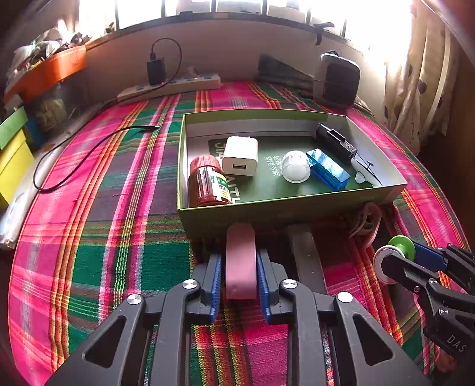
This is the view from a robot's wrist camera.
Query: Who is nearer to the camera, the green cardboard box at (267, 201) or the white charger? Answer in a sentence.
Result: It looks like the green cardboard box is nearer.
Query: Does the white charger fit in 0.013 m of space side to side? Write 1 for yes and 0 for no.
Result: 0
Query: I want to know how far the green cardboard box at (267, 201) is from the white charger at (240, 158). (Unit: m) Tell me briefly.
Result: Just about 0.066 m.
